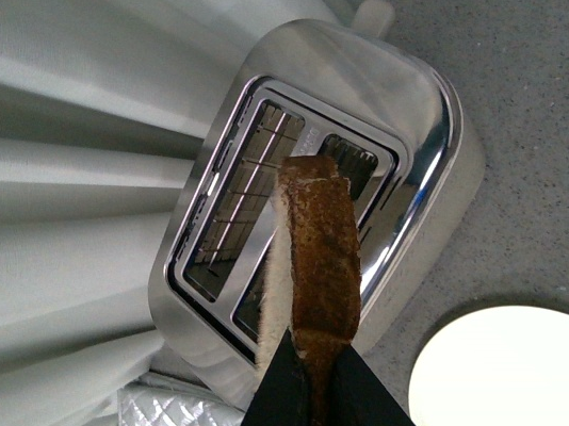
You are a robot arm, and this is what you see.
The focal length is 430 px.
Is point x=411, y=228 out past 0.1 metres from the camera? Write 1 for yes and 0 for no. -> 1
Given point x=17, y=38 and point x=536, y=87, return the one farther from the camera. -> Point x=536, y=87.
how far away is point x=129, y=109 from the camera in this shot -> 0.313 metres.
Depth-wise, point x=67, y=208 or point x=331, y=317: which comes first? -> Point x=331, y=317.
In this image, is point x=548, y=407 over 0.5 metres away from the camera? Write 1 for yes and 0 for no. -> 0
